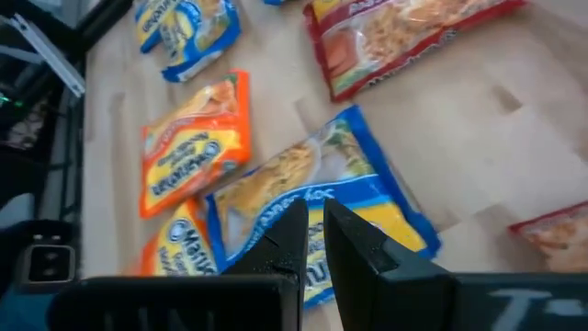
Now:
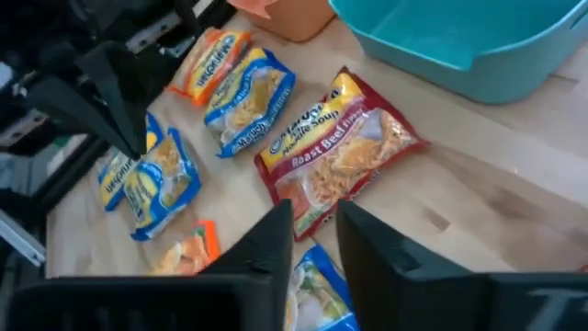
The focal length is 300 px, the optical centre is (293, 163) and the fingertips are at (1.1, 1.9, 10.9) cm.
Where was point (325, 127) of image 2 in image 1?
out of view
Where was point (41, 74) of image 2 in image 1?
out of view
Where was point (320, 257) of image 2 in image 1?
[355, 119]
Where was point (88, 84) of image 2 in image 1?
out of view
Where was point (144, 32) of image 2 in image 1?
out of view
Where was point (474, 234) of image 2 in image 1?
[550, 122]
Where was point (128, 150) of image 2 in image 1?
out of view
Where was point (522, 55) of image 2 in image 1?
out of view
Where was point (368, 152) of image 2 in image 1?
[448, 3]
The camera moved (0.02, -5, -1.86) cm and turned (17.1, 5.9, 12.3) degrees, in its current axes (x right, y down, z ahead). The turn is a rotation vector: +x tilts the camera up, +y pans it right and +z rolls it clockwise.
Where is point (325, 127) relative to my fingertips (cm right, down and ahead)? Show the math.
Match in image 1: out of view, so can't triangulate
Depth by eye ≈ 27.5 cm
Right of the camera = (x - centre x) · depth / focal length = (325 - 293) · 27.5 / 300 = 2.9 cm
Down from the camera = (y - centre y) · depth / focal length = (127 - 163) · 27.5 / 300 = -3.3 cm
From the fingertips = (right, down, depth) - fingertips = (2.9, -3.3, 27.5) - (1.1, 1.9, 10.9) = (1.8, -5.2, 16.6) cm
Is that point where the fingertips would close? no
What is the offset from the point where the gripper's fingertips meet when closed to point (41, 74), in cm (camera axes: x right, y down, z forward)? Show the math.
Match in image 1: out of view, so can't triangulate
Depth by eye ≈ 20.5 cm
Right of the camera ≈ -17.4 cm
Down from the camera ≈ -6.2 cm
From the fingertips = (right, down, depth) - fingertips = (-17.4, -6.2, 20.5) - (1.1, 1.9, 10.9) = (-18.5, -8.1, 9.6) cm
Is that point where the fingertips would close? no
